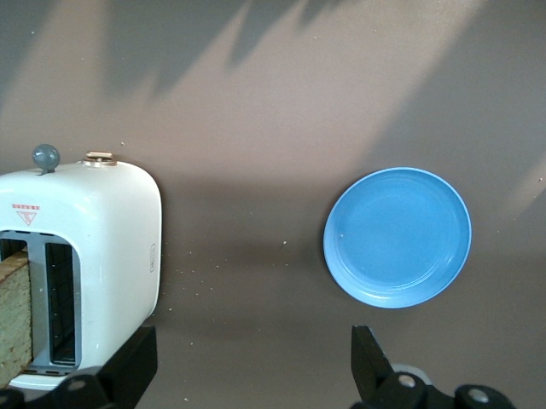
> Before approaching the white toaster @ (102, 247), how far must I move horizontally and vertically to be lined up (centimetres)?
Left by 15.2 cm; up by 1.2 cm.
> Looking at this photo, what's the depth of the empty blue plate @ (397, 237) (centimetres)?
About 46.4 cm.
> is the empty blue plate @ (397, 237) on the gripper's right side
Yes.
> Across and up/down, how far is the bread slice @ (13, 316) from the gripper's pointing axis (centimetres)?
Left by 22.5 cm; down by 4.6 cm.
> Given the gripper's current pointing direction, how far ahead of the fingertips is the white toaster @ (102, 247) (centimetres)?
About 14.6 cm.
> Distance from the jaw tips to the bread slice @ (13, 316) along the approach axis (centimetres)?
About 12.6 cm.
